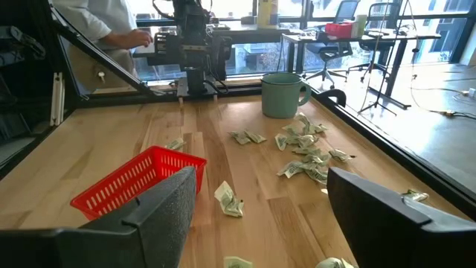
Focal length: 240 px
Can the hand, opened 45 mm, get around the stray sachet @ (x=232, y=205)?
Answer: Yes
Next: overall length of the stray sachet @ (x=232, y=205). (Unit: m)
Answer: around 0.054 m
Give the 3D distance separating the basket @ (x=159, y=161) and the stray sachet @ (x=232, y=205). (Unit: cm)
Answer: About 14.8 cm.
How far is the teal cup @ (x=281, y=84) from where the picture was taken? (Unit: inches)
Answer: About 23.7 in.
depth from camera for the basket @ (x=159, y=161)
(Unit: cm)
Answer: About 41.8 cm.
